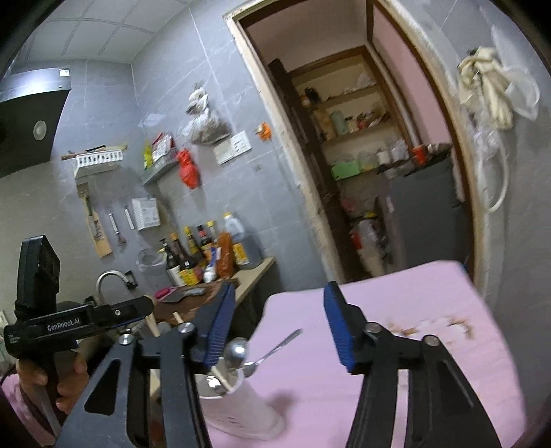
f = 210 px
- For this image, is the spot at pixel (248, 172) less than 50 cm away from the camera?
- no
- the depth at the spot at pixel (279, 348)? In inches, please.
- 14.6 in
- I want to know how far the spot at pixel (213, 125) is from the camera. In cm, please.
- 74.1 cm
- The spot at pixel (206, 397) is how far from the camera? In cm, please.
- 16.3 cm
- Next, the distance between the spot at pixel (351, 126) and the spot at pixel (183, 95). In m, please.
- 1.514 m
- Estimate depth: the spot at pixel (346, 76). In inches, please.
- 63.0 in
